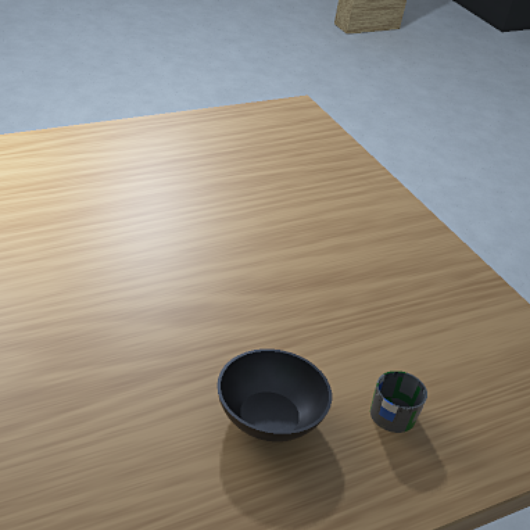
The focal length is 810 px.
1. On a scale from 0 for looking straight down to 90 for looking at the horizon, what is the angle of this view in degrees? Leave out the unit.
53
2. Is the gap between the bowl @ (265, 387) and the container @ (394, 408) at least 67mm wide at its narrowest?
no
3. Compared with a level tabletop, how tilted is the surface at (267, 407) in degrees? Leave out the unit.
0
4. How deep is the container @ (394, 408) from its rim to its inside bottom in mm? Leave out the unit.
34
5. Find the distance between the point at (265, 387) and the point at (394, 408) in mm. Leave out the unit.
127
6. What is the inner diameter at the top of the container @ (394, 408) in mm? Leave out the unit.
46
